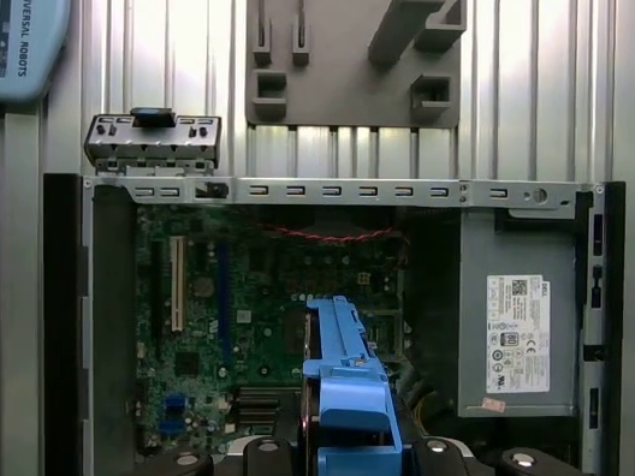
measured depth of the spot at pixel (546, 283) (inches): 12
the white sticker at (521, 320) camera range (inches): 12
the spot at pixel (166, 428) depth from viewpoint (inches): 17
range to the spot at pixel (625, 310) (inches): 19
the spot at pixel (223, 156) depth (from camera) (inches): 18
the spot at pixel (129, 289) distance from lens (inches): 16
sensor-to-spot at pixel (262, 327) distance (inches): 17
